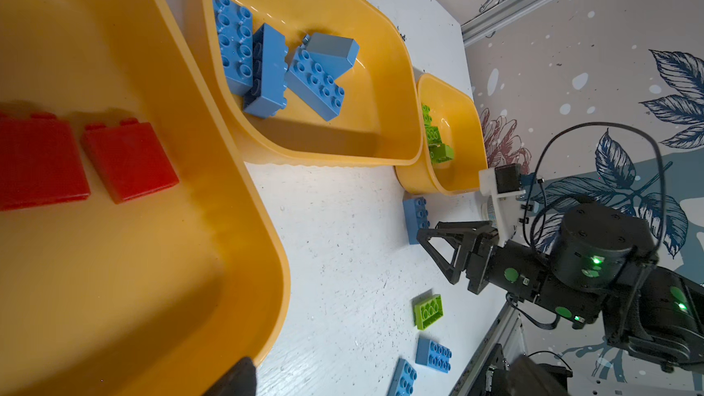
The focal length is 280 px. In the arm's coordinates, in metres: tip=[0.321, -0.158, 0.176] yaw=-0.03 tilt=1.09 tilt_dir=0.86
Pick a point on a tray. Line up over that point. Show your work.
Tray: pixel (139, 292)
Spot straight below the gripper: (208, 336)
Gap right in the image ≈ -0.038 m
Gap up in the image ≈ 0.026 m
Image right, in the arm's axes = (cos(yaw), sin(yaw)) = (cos(-0.03), sin(-0.03)) = (1.000, -0.030)
Image up, in the arm's axes = (-sin(yaw), cos(yaw)) = (0.030, 1.000)
Move = gap right × image right + gap up × image up = -0.038 × (1.000, -0.030) + 0.026 × (0.030, 1.000) = (-0.037, 0.027) m
Target = tip + move = (0.321, -0.158) + (-0.037, 0.027) = (0.284, -0.131) m
Length of the move = √((-0.037)² + 0.027²) = 0.046 m
Lined up to begin with (within 0.02 m)? 0.046 ≥ 0.02, so no
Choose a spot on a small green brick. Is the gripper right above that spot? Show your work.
Small green brick: pixel (429, 311)
Spot straight below the gripper: (208, 336)
Gap right in the image ≈ 0.296 m
Gap up in the image ≈ 0.006 m
Image right, in the arm's axes = (cos(yaw), sin(yaw)) = (cos(-0.03), sin(-0.03)) = (1.000, -0.030)
Image up, in the arm's axes = (-sin(yaw), cos(yaw)) = (0.030, 1.000)
Move = gap right × image right + gap up × image up = 0.296 × (1.000, -0.030) + 0.006 × (0.030, 1.000) = (0.296, -0.003) m
Target = tip + move = (0.321, -0.158) + (0.296, -0.003) = (0.617, -0.161) m
Length of the move = √(0.296² + (-0.003)²) = 0.296 m
Lined up (within 0.02 m)? 0.296 ≥ 0.02, so no
